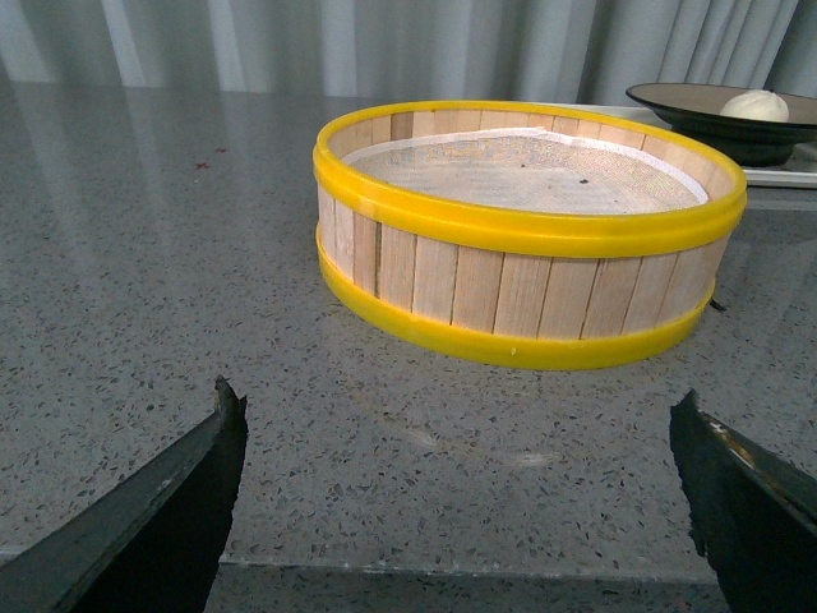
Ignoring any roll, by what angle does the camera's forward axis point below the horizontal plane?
around 31 deg
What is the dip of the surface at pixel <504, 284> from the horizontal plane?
around 89 deg
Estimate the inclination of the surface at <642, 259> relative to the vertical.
around 4 deg
